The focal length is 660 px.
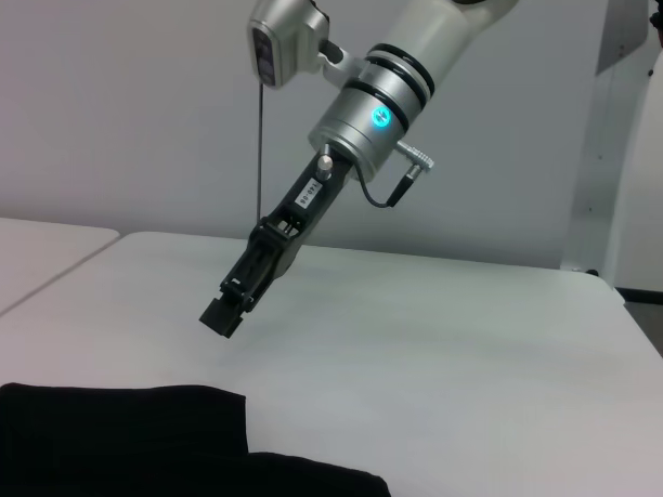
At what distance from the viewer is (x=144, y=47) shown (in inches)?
30.93

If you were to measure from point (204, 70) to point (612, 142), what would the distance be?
70.29 inches

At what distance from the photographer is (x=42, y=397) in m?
0.437

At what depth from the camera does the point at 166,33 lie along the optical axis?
0.778 m

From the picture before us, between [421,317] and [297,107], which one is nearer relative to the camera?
[421,317]

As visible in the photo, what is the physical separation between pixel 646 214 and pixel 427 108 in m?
2.128

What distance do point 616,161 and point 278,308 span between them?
75.21 inches

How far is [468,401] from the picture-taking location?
19.21 inches

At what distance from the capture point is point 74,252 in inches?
29.72

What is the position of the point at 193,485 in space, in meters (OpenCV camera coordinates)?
(-0.077, 0.133, 0.372)

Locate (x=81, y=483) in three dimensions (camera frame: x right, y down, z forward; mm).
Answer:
(-140, 132, 372)

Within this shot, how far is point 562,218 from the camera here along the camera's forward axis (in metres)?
0.798

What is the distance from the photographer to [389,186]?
31.82 inches

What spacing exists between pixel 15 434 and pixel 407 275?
44.4 centimetres

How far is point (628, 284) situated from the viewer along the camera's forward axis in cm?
269.2

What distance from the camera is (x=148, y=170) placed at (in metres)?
0.835

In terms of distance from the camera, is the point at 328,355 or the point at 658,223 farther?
the point at 658,223

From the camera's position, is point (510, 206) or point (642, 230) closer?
point (510, 206)

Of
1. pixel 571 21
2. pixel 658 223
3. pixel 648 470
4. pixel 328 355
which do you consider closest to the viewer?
pixel 648 470

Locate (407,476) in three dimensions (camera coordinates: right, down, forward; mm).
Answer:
(46, 139, 401)

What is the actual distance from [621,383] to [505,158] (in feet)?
1.100

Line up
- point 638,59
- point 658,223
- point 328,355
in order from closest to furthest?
point 328,355 → point 638,59 → point 658,223

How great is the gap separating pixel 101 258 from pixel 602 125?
1.888 meters
